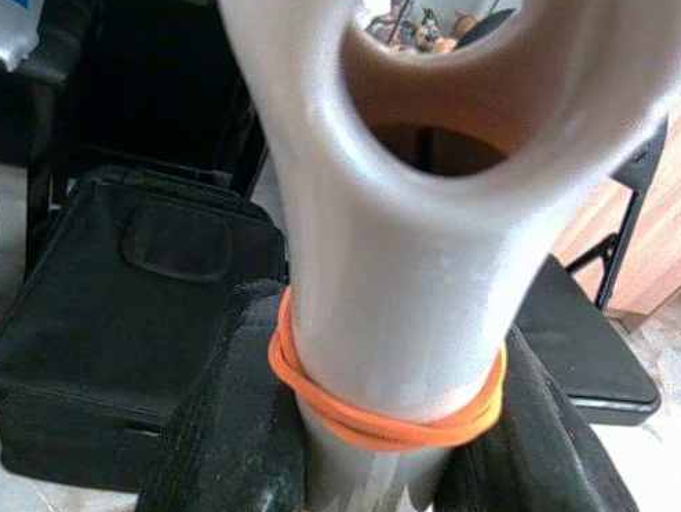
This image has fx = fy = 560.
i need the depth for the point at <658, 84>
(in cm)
6.2
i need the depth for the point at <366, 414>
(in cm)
6.0
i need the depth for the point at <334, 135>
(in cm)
6.4
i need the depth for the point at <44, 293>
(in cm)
73.8
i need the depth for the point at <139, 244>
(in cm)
87.6
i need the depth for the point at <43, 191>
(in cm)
84.9
